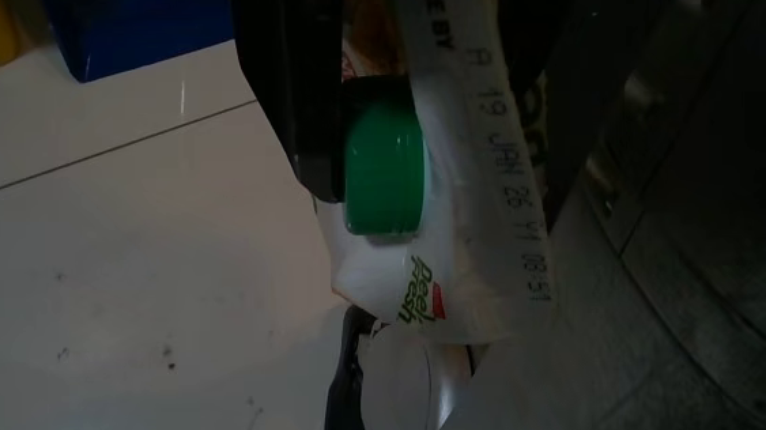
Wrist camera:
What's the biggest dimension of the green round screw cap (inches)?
0.8 in
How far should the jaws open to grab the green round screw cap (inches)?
0.5 in
